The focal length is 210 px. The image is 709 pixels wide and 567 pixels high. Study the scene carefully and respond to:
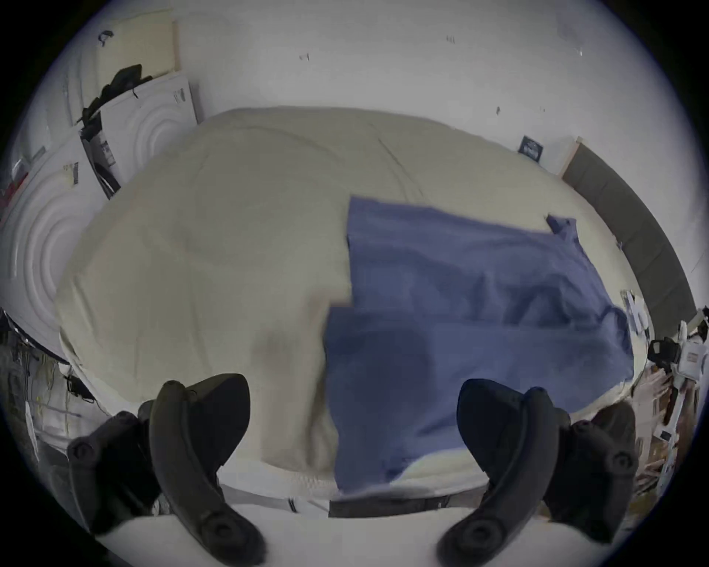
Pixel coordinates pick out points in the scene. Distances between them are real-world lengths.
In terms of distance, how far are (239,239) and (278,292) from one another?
10.3cm

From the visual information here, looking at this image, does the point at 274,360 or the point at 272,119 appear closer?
the point at 274,360

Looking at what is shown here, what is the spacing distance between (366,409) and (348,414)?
1.5 centimetres

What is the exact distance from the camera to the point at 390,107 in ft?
2.485

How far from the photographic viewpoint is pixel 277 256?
229 mm

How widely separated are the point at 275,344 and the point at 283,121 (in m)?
0.704

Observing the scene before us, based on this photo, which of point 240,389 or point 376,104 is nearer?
point 240,389

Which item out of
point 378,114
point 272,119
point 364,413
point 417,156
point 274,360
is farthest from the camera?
point 378,114

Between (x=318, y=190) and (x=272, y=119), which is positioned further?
(x=272, y=119)

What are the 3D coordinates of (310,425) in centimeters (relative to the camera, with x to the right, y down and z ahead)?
(-3.7, 11.6, 14.6)

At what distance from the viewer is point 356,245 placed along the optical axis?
0.804ft

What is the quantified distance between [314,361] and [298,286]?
0.260 feet

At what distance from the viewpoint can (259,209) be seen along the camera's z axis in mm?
270

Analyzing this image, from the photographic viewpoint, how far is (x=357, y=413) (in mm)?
147

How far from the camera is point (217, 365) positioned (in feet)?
0.527

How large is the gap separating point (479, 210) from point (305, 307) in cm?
33.8

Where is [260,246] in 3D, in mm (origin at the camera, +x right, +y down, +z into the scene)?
(-114, -47, 236)

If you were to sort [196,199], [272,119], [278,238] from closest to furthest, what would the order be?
[278,238], [196,199], [272,119]

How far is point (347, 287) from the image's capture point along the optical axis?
21.6cm

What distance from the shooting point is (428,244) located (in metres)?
0.257

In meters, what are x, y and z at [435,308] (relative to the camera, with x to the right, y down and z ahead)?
(0.085, 0.025, 0.210)

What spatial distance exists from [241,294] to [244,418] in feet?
0.506

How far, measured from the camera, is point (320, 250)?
0.780 ft
